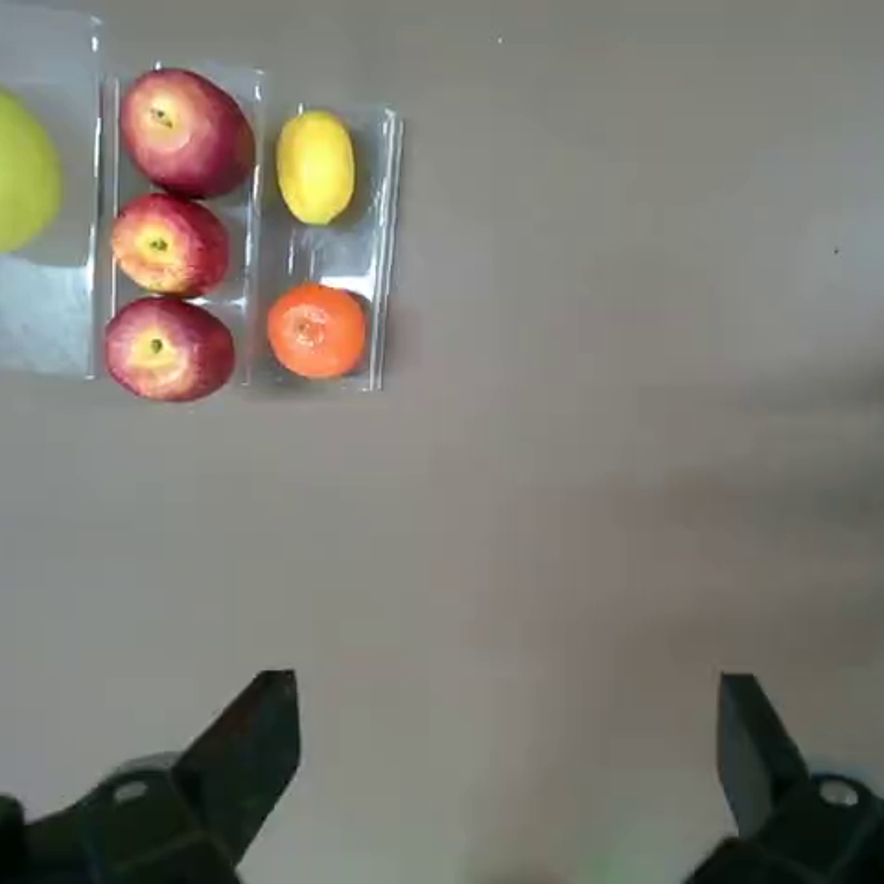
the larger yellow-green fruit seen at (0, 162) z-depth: 40.6 centimetres
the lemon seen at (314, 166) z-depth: 53.1 centimetres
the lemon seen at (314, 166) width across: 5.9 centimetres
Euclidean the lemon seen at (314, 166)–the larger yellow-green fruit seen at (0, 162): 19.2 centimetres
